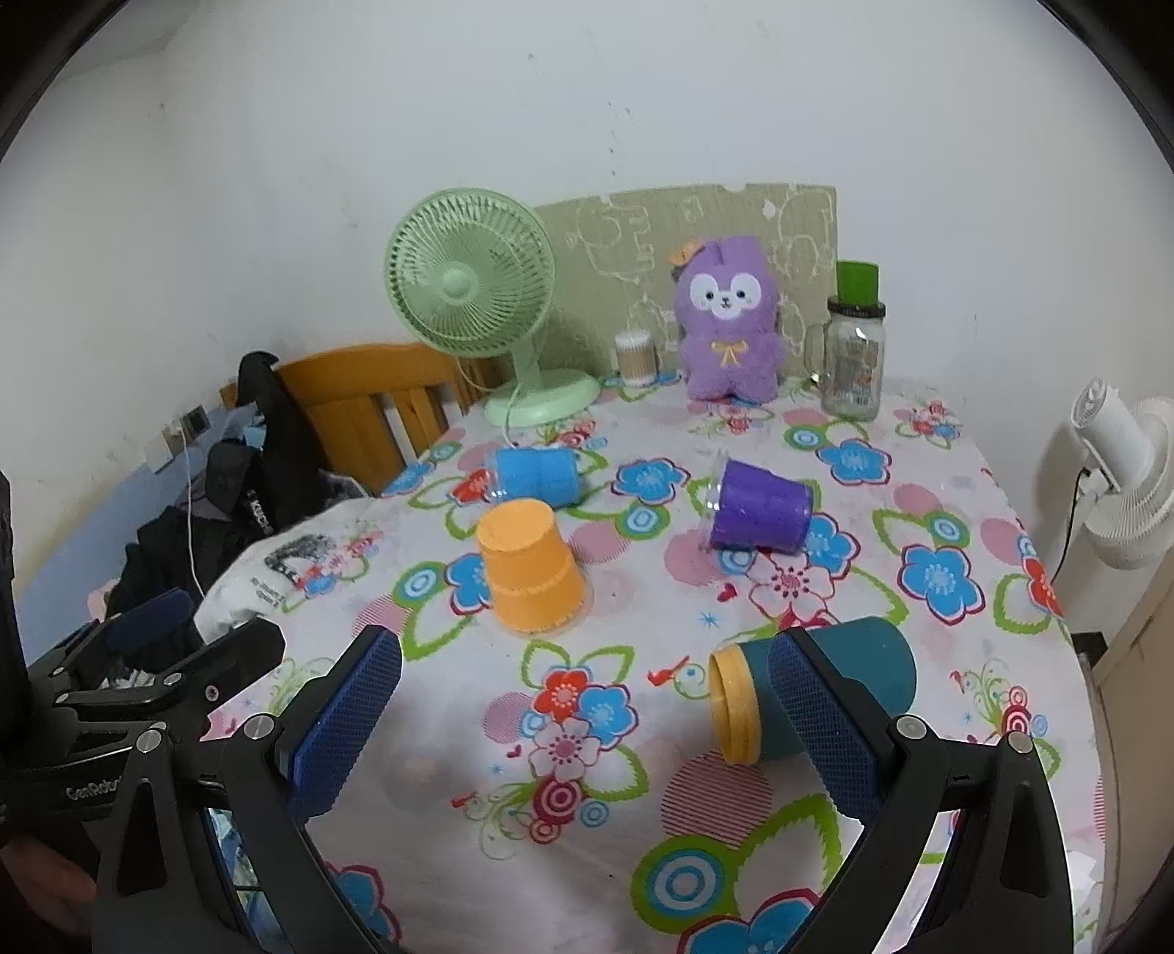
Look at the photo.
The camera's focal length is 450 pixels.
the orange cup at (532,574) breadth = 5.9 centimeters
Euclidean the orange cup at (532,574)–the purple plastic cup at (752,505) = 15.8 centimeters
max dimension of the orange cup at (532,574) = 9.2 centimeters
